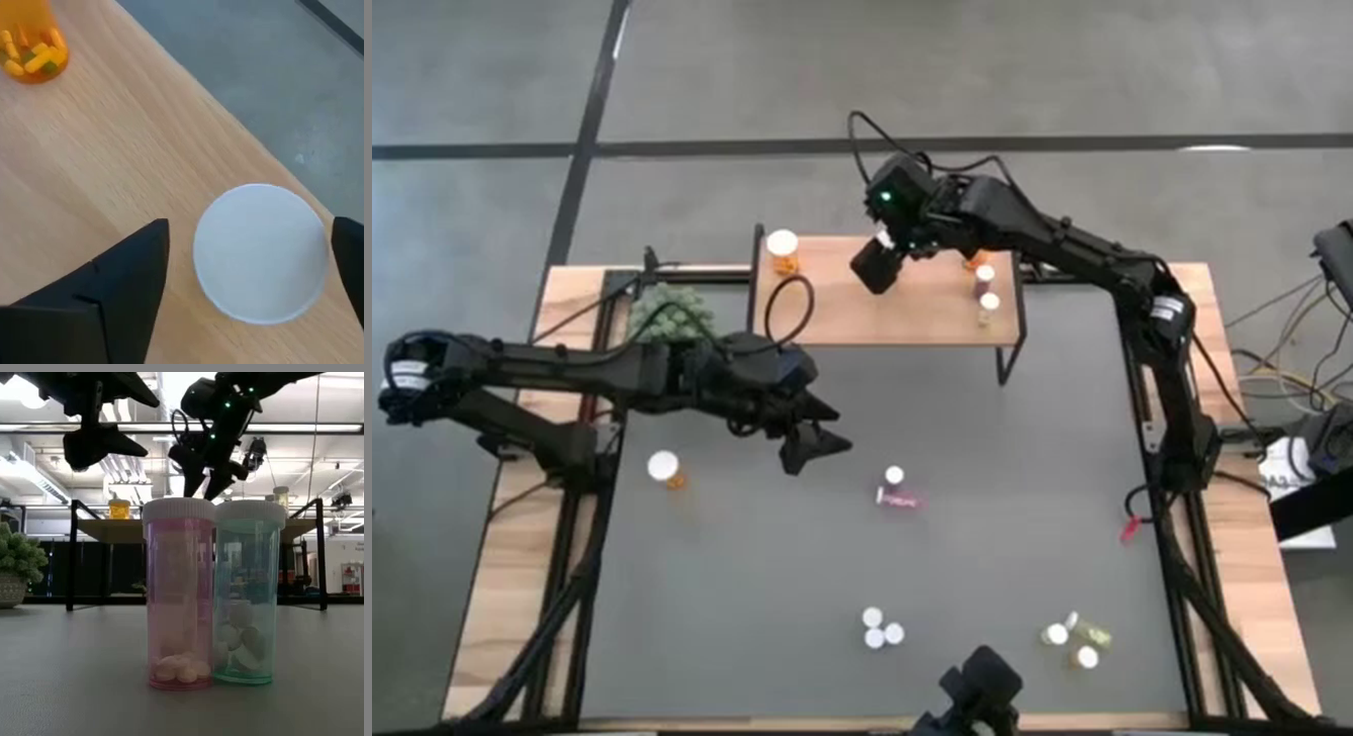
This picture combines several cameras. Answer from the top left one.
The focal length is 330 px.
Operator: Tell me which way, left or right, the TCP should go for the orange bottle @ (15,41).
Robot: Left
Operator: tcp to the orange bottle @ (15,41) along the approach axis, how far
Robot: 0.077m
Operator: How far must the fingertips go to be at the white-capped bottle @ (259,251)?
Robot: 0.005m
